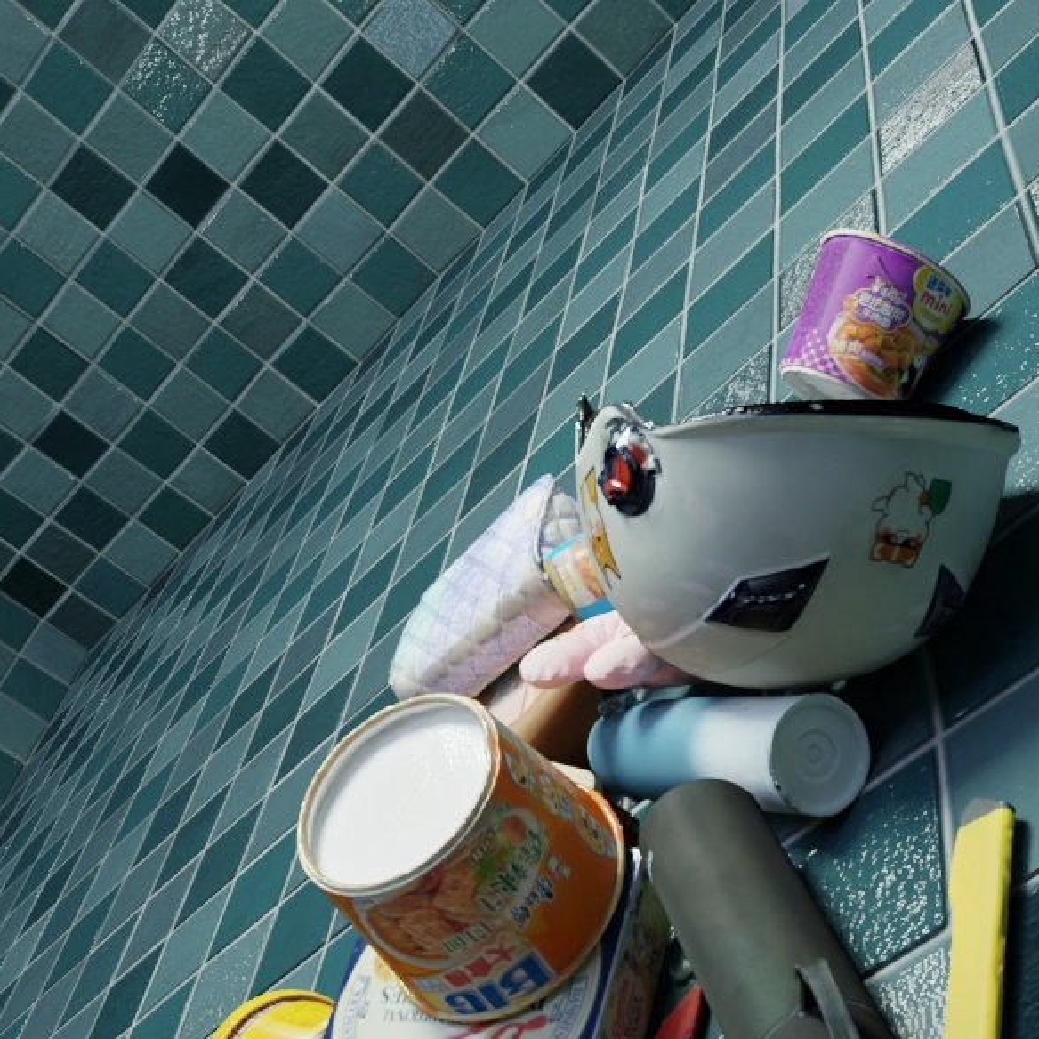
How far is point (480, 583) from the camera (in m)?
1.239
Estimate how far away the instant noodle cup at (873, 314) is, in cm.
108.5
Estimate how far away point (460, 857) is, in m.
0.794
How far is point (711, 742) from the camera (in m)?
0.893
